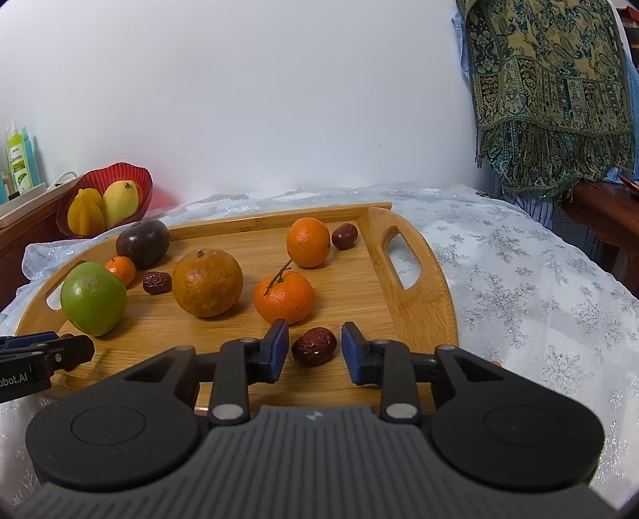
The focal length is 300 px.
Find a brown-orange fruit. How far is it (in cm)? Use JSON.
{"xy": [207, 278], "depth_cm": 18.9}
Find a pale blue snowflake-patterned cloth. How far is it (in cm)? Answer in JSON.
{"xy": [535, 307], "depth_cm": 19.1}
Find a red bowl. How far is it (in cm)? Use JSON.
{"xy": [98, 179], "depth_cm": 52.5}
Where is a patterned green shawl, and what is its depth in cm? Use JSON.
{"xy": [558, 127], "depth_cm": 43.8}
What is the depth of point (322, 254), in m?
0.247
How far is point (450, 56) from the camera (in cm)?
49.7
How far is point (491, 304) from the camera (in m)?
0.200
